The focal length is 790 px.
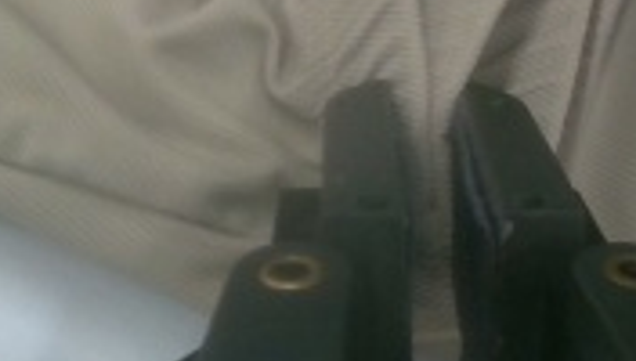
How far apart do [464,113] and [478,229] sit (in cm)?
2.0

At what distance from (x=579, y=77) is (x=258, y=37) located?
51mm

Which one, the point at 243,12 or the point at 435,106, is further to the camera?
the point at 243,12

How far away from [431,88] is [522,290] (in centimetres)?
3.7

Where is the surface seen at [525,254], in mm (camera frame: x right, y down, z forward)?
(20, 7, 74)

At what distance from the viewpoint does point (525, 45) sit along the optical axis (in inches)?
4.59

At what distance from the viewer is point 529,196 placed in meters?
0.077

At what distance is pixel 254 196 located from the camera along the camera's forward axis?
117 millimetres

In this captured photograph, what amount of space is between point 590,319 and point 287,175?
61mm

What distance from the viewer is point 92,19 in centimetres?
13.2

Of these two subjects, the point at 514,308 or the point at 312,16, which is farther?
the point at 312,16

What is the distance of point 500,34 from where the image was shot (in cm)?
11.9

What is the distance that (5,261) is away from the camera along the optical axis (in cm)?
12.4

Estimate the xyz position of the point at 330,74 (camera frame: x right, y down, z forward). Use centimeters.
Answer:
(0.2, -1.6, 11.4)

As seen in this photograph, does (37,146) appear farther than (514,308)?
Yes

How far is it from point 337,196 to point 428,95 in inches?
1.14

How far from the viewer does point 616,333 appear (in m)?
0.061

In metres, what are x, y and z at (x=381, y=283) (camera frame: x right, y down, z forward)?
(0.006, 0.010, 0.077)

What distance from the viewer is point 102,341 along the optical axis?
0.384ft

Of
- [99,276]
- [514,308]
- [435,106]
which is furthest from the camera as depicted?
[99,276]

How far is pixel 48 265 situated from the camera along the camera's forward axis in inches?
4.90

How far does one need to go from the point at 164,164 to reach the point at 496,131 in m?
0.051

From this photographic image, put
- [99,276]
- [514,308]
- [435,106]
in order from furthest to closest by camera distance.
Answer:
1. [99,276]
2. [435,106]
3. [514,308]
